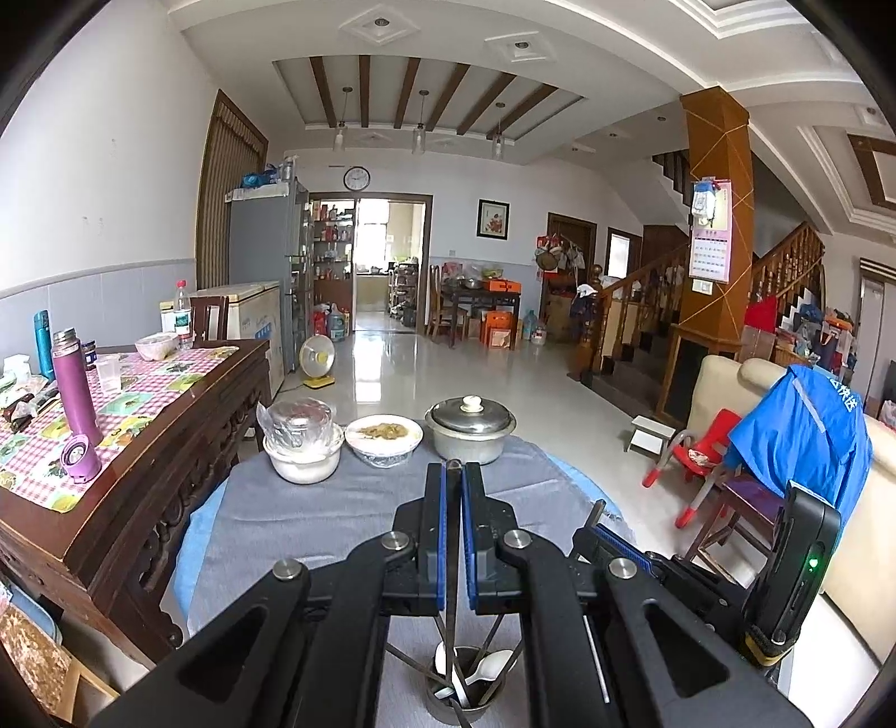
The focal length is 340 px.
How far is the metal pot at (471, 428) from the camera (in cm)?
79.5
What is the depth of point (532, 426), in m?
2.40
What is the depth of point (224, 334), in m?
1.28
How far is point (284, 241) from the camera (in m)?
2.62
